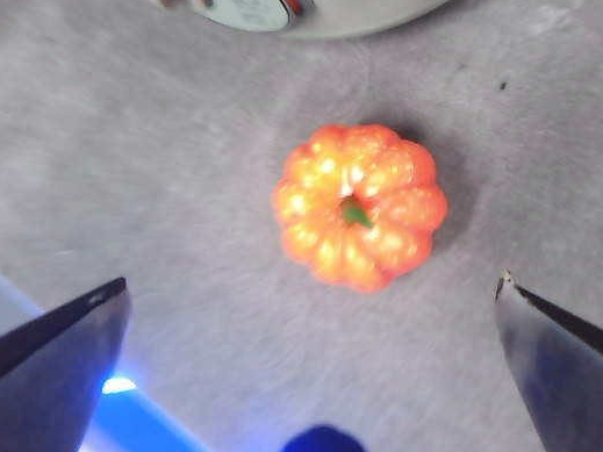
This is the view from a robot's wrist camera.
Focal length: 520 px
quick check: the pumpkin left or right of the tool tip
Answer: I'd say right.
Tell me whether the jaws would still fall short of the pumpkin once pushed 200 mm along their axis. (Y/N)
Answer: N
